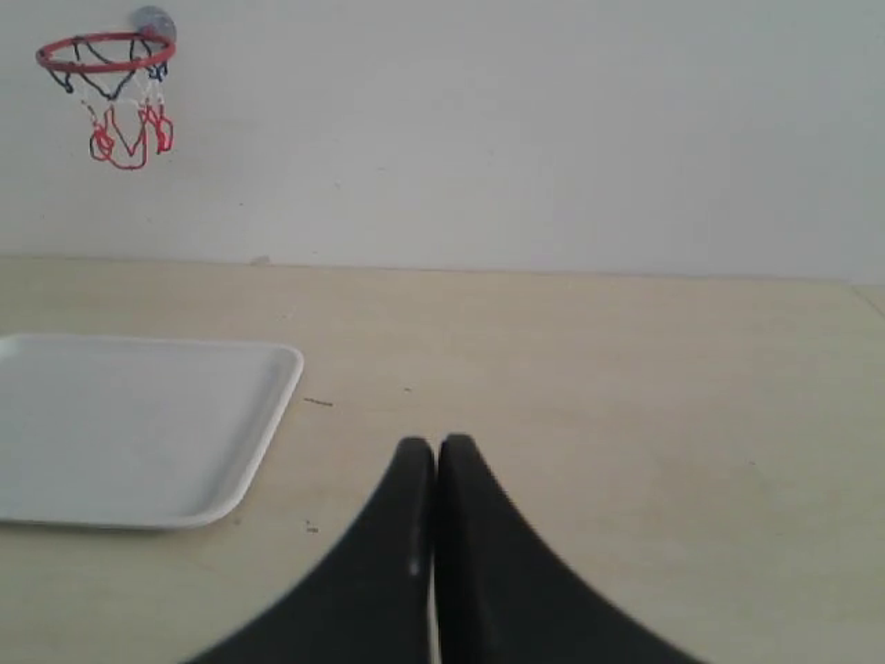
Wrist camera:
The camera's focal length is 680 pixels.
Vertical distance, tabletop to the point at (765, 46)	21.8 cm.
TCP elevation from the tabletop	20.4 cm.
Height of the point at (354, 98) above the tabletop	17.0 cm.
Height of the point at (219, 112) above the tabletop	15.5 cm.
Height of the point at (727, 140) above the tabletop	13.9 cm.
